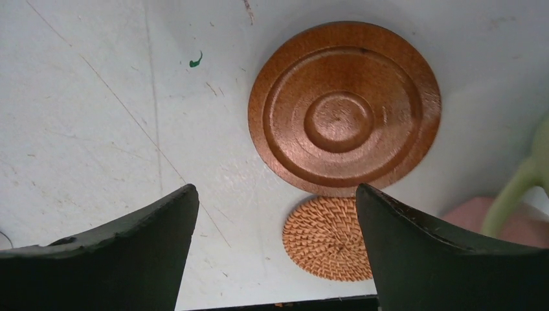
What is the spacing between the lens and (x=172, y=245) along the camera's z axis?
0.114 m

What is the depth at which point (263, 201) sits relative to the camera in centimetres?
22.1

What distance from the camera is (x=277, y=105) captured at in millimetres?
170

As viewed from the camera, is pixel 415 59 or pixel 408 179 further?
pixel 408 179

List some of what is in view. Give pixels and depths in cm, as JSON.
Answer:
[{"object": "woven coaster", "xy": [327, 236], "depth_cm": 22.5}, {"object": "wooden coaster", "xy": [344, 116], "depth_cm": 16.9}]

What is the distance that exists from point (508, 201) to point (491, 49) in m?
0.084

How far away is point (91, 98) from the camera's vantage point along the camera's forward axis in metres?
0.196

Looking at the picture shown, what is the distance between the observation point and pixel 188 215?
13.3cm

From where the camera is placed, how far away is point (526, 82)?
0.471 ft

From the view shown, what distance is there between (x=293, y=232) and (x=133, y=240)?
0.161m

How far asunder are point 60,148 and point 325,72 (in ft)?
0.729

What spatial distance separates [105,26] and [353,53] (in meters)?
0.147

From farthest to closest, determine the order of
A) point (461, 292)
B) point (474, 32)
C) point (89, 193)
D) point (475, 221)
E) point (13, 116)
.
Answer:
point (89, 193) > point (13, 116) > point (475, 221) > point (474, 32) > point (461, 292)

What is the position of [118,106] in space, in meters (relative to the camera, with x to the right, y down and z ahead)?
(-0.112, -0.035, 0.196)

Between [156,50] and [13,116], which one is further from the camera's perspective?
[13,116]

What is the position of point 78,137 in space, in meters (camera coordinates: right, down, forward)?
(-0.157, -0.014, 0.218)

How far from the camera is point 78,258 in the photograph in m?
0.062

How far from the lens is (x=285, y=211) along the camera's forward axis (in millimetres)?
223
